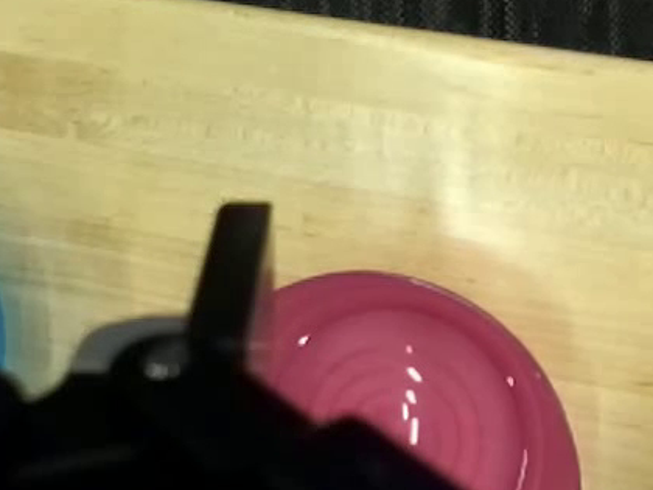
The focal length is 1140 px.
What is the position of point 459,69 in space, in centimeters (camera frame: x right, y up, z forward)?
(4.3, 5.6, 35.9)

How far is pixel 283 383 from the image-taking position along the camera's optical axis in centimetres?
37.1

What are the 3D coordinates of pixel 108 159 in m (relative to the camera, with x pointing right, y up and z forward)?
(-0.073, 0.029, 0.387)

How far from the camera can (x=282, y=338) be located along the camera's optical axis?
36.8cm

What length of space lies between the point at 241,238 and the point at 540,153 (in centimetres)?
23.0

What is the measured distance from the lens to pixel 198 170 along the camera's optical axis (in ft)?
1.25

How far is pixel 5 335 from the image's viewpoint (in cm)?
39.4

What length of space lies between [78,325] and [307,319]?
0.280 ft

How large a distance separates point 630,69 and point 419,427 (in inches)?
5.10

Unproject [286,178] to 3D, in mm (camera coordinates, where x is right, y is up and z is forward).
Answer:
(-13, 22, 375)

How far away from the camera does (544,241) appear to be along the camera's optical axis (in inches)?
14.22

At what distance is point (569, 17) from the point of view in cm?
127.0

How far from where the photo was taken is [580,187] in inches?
14.03

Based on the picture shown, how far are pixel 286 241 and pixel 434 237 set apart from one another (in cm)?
4.9

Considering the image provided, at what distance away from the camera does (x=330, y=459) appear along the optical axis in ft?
0.31

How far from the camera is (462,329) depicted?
1.142 ft
